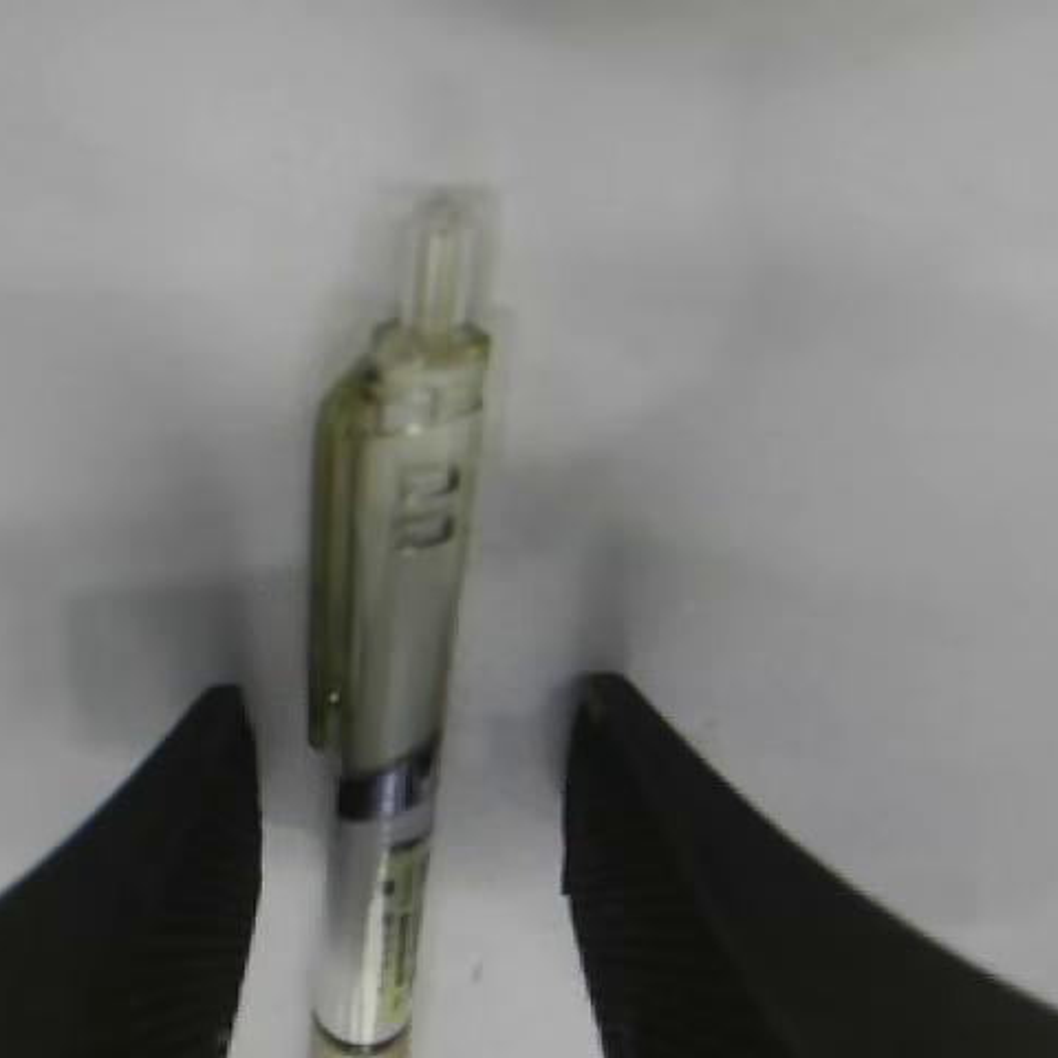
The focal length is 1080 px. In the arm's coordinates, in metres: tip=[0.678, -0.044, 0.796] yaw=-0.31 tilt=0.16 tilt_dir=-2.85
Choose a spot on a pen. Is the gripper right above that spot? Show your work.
Pen: pixel (395, 662)
Spot straight below the gripper: (406, 714)
Gap right in the image ~ 0.000 m
Gap up in the image ~ 0.015 m
Image right, in the arm's axes = (cos(yaw), sin(yaw)) = (cos(-0.31), sin(-0.31)) = (0.952, -0.305)
Image up, in the arm's axes = (-sin(yaw), cos(yaw)) = (0.305, 0.952)
Move = gap right * image right + gap up * image up = 0.000 * (0.952, -0.305) + 0.015 * (0.305, 0.952) = (0.005, 0.014) m
Target = tip + move = (0.678, -0.044) + (0.005, 0.014) = (0.683, -0.030) m
Distance to move = sqrt(0.005**2 + 0.014**2) = 0.015 m
Lined up (within 0.02 m)? 0.015 < 0.02, so yes
